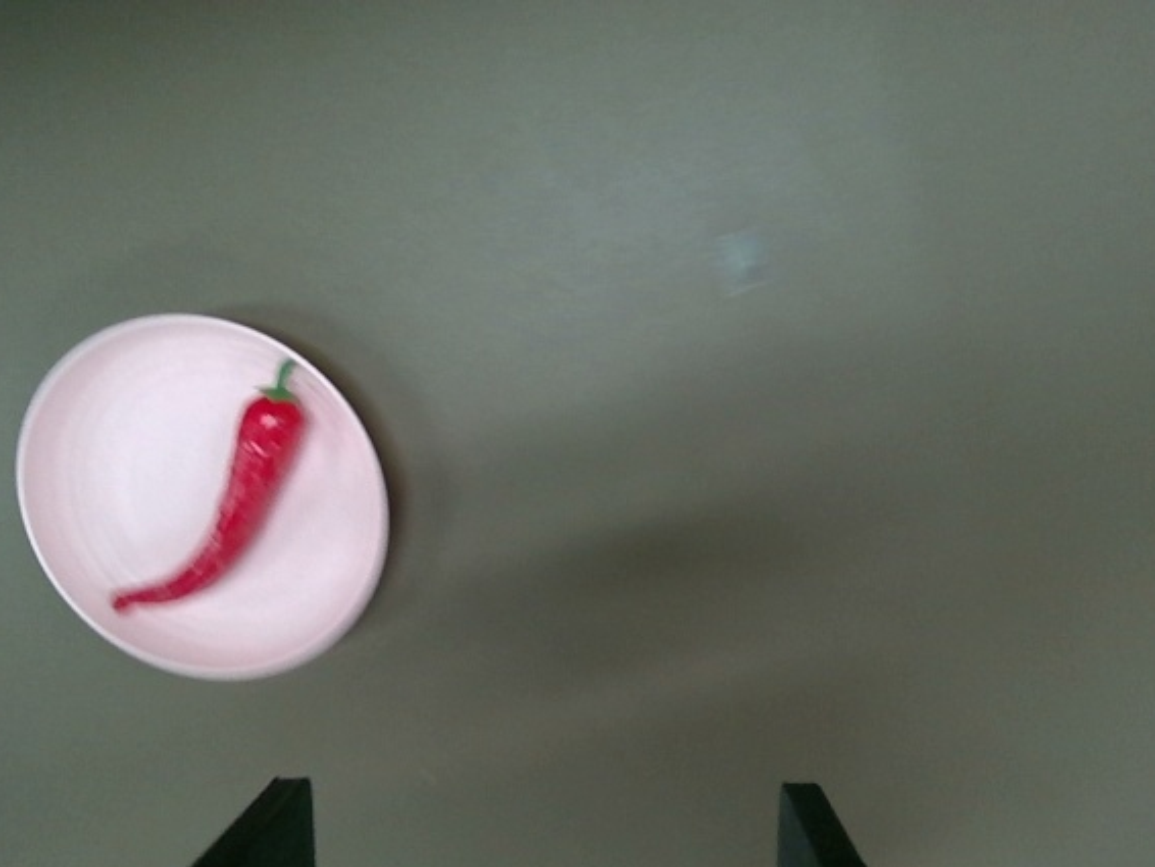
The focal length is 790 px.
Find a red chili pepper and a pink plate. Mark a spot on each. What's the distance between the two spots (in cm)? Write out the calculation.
Red chili pepper: pixel (270, 433), depth ~ 41.1 cm
Pink plate: pixel (129, 427), depth ~ 42.9 cm
Gap across the image ~ 8.5 cm
Depth gap = 42.9 - 41.1 = 1.8 cm
Straight-line distance = sqrt(gap across the image**2 + depth gap**2) = sqrt(8.5**2 + 1.8**2) = 8.7 cm
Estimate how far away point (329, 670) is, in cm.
46.8
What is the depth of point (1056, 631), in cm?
45.0
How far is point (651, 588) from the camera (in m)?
0.450
